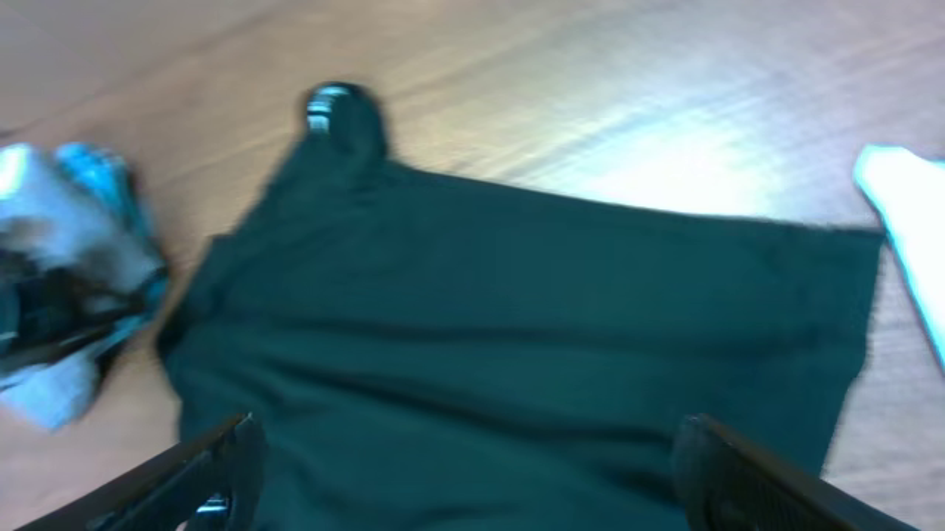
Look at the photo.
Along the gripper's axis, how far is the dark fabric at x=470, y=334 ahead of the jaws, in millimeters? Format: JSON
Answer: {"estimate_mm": 292}
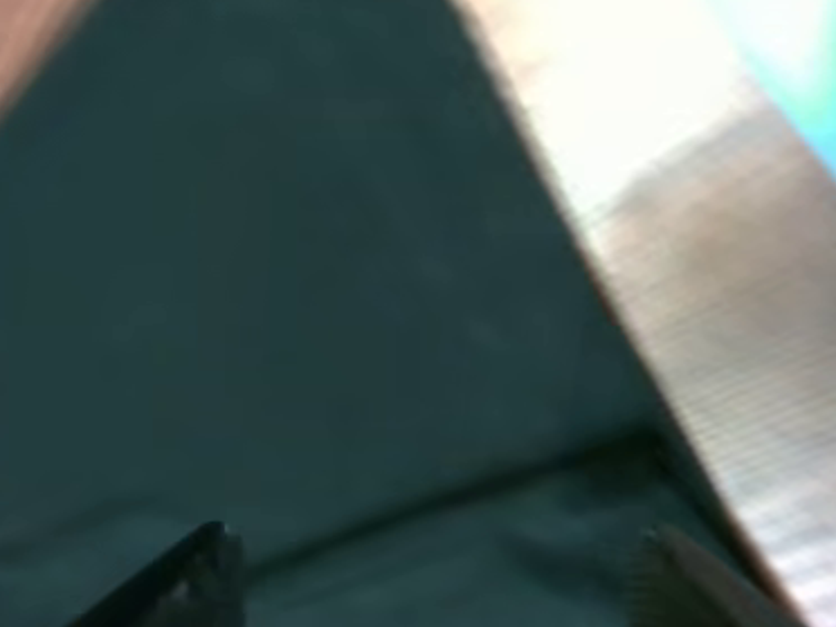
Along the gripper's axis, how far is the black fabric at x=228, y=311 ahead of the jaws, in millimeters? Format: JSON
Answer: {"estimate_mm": 165}
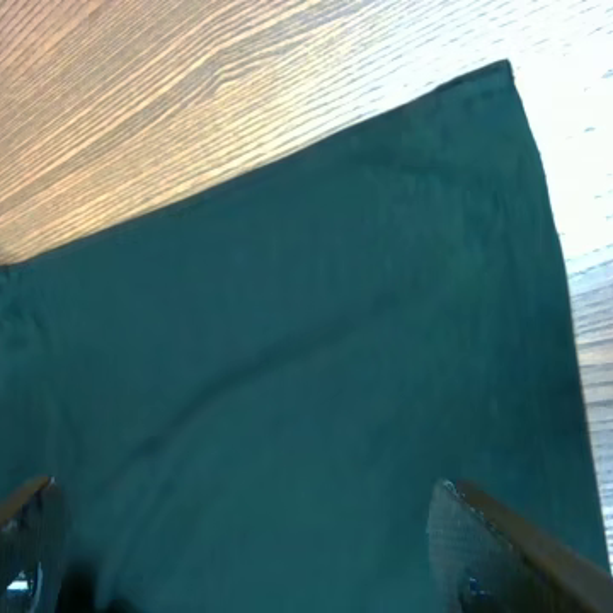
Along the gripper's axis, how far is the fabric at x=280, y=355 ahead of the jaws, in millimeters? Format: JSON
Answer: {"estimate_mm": 226}
